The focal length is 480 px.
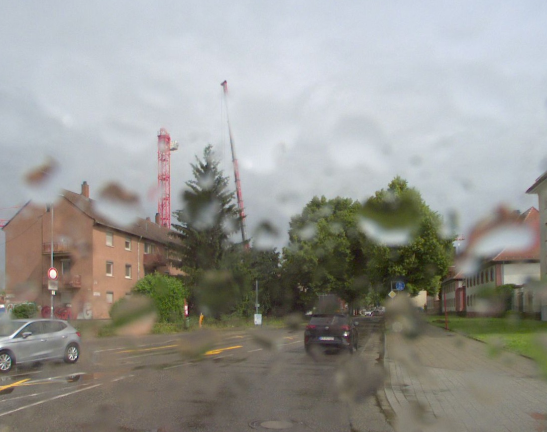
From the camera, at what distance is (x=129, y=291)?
46.1 meters

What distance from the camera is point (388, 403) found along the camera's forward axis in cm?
790

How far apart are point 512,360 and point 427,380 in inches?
207

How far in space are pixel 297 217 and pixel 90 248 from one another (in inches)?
1444

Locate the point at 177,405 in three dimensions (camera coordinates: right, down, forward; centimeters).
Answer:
(-159, 302, 735)

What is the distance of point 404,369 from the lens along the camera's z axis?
12.6 meters

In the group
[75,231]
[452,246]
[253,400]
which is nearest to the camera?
[253,400]

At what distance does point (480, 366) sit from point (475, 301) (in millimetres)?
67839

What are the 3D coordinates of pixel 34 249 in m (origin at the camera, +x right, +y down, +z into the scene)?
(-21.65, 2.97, 41.97)

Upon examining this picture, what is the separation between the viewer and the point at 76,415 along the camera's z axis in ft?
21.5

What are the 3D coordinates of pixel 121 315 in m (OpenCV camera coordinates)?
(-12.63, 7.99, 38.05)

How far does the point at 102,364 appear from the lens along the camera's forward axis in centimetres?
1383

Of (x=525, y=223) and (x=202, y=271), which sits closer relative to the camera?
(x=202, y=271)

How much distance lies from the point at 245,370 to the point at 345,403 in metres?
4.80

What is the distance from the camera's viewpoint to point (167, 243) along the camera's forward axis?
166 feet

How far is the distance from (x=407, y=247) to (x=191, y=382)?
25.7 meters

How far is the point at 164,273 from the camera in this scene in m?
54.3

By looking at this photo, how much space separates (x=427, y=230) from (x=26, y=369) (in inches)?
1109

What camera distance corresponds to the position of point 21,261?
138 ft

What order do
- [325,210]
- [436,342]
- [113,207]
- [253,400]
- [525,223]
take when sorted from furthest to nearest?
[325,210] > [525,223] > [113,207] > [436,342] > [253,400]

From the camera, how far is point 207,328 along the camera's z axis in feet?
121

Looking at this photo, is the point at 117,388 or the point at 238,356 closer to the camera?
the point at 117,388

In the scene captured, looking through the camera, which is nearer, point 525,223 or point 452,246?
point 452,246
